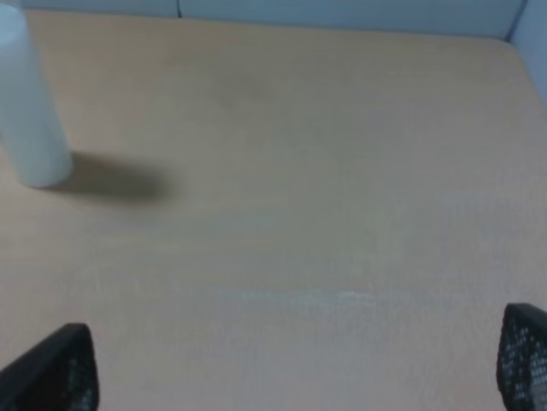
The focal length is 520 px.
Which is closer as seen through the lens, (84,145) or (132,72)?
(84,145)

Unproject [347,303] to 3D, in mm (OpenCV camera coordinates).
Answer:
(57, 77, 413)

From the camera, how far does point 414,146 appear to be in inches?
21.05

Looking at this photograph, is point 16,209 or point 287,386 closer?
point 287,386

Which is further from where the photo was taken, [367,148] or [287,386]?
[367,148]

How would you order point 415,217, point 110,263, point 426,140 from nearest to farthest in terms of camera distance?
point 110,263
point 415,217
point 426,140

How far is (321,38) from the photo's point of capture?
64.6 cm

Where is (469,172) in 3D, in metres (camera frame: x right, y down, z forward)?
(0.192, -0.033, 0.518)

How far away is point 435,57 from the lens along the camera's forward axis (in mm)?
639

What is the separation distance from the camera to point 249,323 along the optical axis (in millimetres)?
396

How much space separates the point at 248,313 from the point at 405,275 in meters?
0.136

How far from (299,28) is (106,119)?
27.5 cm

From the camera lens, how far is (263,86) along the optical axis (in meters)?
0.578

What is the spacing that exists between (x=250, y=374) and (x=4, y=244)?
224 millimetres

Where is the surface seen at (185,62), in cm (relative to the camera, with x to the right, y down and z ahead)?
(-10.3, -16.4, 59.4)

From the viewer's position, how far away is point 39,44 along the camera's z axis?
0.590 metres

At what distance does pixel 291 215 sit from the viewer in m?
0.465

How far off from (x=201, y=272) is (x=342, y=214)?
5.44 inches

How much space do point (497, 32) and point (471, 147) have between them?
22.6 cm

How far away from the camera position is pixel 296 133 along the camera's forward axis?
53.4 cm

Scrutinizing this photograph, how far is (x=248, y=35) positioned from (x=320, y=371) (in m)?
0.423

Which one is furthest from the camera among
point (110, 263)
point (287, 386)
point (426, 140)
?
point (426, 140)

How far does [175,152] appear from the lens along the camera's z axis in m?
0.502
